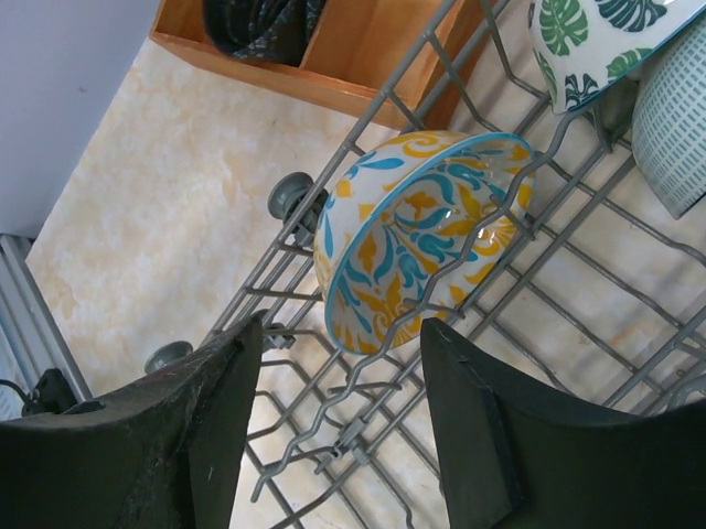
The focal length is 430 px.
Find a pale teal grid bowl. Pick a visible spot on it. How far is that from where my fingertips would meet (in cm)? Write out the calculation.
Where the fingertips would meet: at (342, 327), depth ~ 14.9 cm
Pale teal grid bowl: at (670, 110), depth ~ 14.3 cm
Ahead = object depth - fingertip depth = 14.3 - 14.9 = -0.6 cm
Right of the fingertips ~ 11.0 cm
Down from the fingertips ~ -7.3 cm
Distance = sqrt(ahead**2 + right**2 + down**2) = sqrt((-0.6)**2 + 11.0**2 + (-7.3)**2) = 13.2 cm
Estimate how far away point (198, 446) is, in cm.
8.4
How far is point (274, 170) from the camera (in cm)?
33.5
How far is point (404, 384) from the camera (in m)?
0.266
